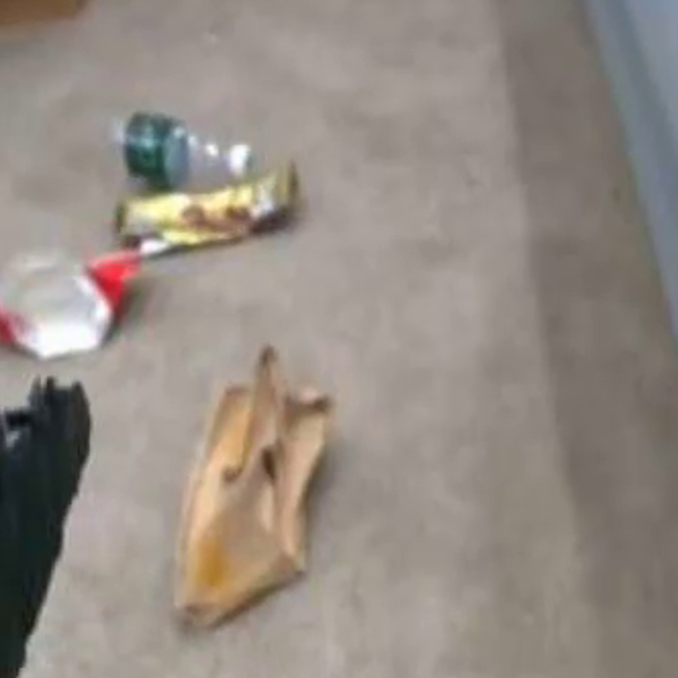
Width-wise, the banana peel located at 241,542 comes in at 4 inches.
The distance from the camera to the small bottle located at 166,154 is 45 inches.
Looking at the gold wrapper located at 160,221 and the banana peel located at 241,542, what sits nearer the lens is the banana peel.
